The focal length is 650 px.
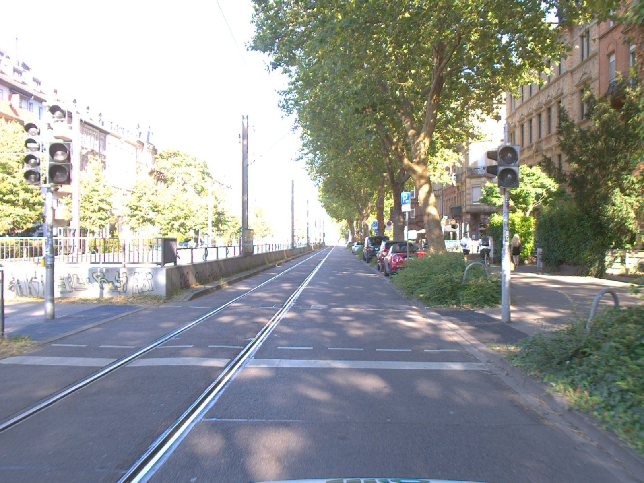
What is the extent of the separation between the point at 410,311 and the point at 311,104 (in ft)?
87.1

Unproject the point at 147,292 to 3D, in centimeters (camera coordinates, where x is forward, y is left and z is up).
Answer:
(1622, 431, -121)

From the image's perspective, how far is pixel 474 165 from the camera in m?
74.9

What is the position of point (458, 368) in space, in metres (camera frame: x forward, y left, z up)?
(7.16, -1.51, -1.34)

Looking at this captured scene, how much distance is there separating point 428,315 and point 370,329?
2745 millimetres

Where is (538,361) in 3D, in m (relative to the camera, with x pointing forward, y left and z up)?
(6.89, -2.32, -1.23)

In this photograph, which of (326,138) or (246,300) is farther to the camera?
(326,138)

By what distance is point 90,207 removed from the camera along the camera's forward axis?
5694cm

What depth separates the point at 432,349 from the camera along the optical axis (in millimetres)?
8552

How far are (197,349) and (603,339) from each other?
477 centimetres

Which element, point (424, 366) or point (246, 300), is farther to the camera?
point (246, 300)

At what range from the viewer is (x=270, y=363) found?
24.0 ft

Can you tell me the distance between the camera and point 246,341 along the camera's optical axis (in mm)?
9018

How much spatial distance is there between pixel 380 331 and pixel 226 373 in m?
4.15

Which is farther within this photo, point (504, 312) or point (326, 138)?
point (326, 138)

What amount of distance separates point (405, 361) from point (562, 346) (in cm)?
177

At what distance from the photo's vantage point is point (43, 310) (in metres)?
12.4

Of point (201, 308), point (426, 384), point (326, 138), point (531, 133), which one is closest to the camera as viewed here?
point (426, 384)

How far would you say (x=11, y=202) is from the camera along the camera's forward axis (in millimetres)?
42537

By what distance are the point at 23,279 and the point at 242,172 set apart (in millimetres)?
15290

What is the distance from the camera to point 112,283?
1627cm

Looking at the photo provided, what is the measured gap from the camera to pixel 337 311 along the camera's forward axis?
529 inches

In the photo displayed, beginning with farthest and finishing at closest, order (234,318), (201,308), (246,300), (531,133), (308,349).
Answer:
(531,133) → (246,300) → (201,308) → (234,318) → (308,349)
